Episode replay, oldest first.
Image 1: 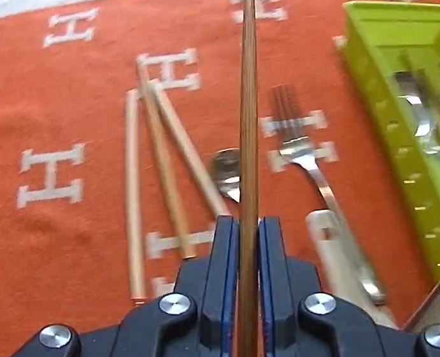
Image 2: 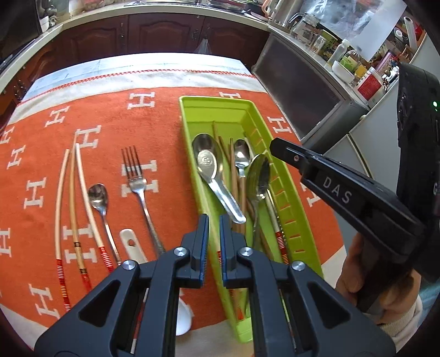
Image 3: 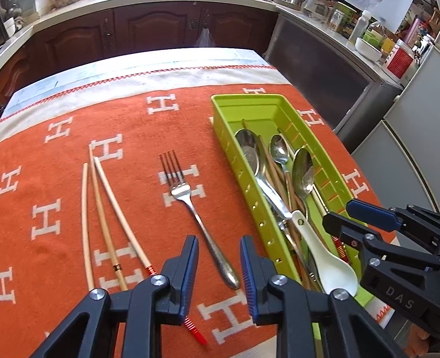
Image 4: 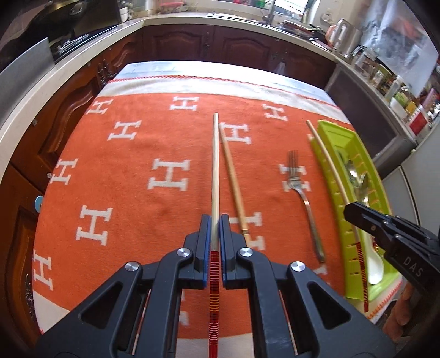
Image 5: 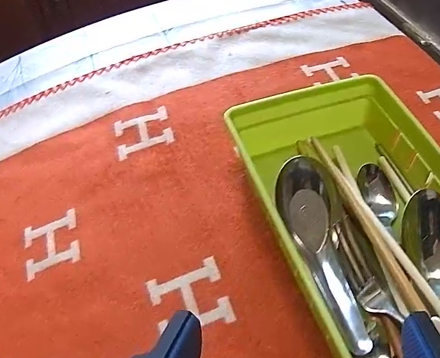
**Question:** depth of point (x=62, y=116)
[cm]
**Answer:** 34.8 centimeters.

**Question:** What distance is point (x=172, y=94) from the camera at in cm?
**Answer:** 34.5 centimeters.

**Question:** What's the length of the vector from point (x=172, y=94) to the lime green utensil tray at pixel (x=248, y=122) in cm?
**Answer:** 10.8 centimeters.

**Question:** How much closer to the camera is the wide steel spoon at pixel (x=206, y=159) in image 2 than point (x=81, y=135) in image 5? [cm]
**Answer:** 11.5 centimeters.

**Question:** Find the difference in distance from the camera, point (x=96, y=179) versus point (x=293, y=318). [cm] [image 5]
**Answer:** 8.1 centimeters.

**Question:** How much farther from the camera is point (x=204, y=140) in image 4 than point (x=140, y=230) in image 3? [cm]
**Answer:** 4.7 centimeters.

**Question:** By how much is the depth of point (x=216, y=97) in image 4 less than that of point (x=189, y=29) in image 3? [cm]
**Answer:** 41.9 centimeters.

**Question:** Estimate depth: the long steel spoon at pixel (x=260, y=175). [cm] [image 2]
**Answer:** 20.9 centimeters.

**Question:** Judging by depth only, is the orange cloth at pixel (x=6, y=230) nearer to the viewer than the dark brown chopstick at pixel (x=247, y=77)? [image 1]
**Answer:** No.

